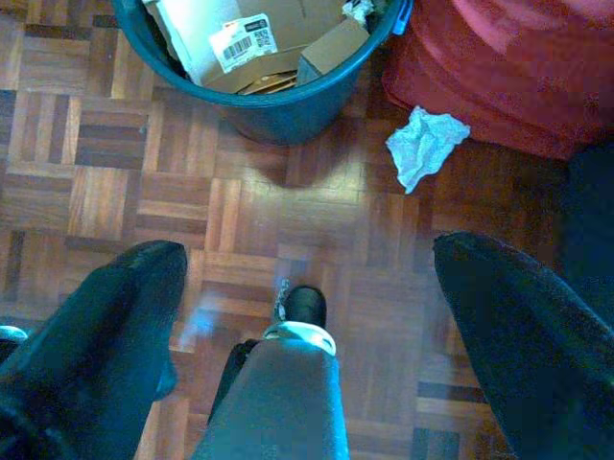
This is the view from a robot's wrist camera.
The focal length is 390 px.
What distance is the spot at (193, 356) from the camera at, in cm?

63.9 centimeters

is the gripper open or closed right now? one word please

open

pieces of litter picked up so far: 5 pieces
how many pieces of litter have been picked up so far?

5 pieces

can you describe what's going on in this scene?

the camera looks down at a wooden parquet floor, with two dark gripper fingers reaching in from the sides. a round bin holding cardboard and other rubbish is at the top, next to some red fabric with a crumpled tissue lying near it. someone's leg and dark shoe can be seen at the bottom.

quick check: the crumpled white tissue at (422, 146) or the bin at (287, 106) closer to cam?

The bin

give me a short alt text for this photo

gripper above a parquet floor with litter

